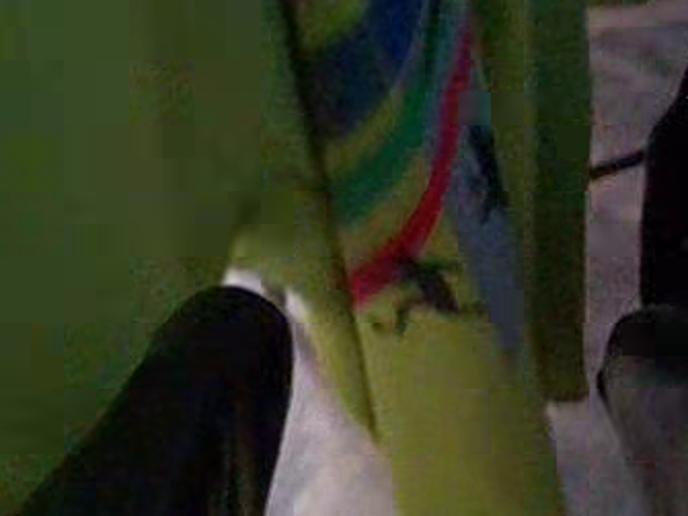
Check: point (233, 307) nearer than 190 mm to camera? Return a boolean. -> true
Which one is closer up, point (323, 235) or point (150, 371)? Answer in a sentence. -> Point (150, 371) is closer to the camera.
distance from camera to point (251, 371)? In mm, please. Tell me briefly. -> Estimated at 83 mm.
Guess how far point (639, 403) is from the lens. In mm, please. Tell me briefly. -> Estimated at 92 mm.
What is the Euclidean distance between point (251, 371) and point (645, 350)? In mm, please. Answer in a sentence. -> The distance is about 43 mm.
